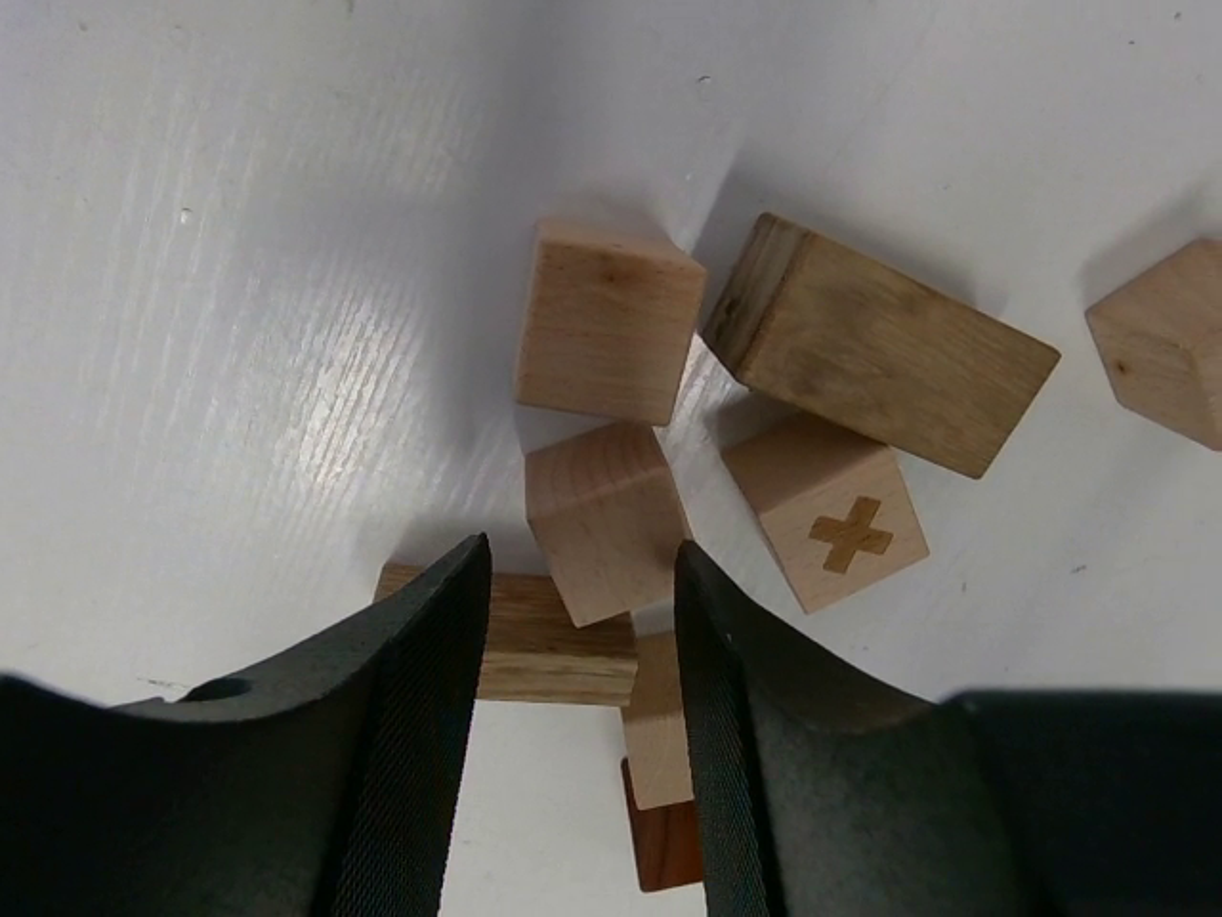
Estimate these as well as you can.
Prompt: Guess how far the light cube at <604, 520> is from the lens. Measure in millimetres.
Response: Approx. 145 mm

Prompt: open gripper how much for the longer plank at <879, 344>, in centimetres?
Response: Approx. 2.9 cm

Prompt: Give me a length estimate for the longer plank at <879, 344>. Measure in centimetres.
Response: Approx. 6.4 cm

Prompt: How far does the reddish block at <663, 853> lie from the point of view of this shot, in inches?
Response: Approx. 7.4 in

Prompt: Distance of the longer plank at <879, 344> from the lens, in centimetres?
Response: Approx. 13.9 cm

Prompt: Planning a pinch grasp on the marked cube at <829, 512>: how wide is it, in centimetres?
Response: Approx. 3.0 cm

